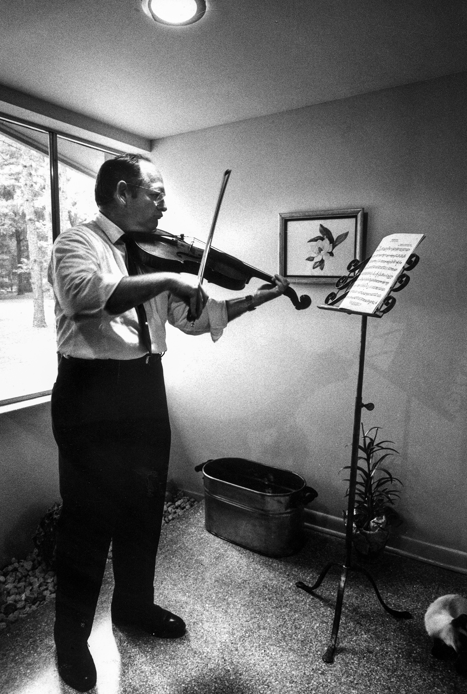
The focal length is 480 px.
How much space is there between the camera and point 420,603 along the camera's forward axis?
2.12 m

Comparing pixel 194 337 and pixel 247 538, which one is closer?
pixel 247 538

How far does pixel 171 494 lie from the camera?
127 inches

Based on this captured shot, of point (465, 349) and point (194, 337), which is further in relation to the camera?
point (194, 337)

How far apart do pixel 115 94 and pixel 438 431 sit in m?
2.26

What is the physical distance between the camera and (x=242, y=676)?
5.64ft

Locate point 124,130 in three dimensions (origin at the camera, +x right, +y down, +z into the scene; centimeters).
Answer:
(-64, -128, 287)

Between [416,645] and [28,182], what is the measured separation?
2.78 metres

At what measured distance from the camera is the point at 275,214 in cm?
272

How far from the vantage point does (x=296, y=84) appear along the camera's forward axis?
2.22 metres

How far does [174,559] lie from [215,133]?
7.79ft

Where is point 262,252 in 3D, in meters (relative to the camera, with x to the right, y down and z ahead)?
(0.17, -0.54, 2.78)

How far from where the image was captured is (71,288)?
1.44 meters

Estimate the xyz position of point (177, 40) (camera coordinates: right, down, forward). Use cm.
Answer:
(-21, -114, 181)

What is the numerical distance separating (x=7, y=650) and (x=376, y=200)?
255 cm

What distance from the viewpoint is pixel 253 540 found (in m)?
2.52

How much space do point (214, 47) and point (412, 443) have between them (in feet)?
6.55

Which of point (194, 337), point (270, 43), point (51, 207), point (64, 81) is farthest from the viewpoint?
point (194, 337)

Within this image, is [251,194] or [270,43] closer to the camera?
[270,43]

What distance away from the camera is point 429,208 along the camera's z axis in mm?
2293

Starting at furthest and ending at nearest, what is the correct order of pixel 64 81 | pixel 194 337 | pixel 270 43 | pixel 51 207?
pixel 194 337, pixel 51 207, pixel 64 81, pixel 270 43

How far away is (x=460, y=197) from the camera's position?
2.22 meters

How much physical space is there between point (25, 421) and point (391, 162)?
2.26 metres
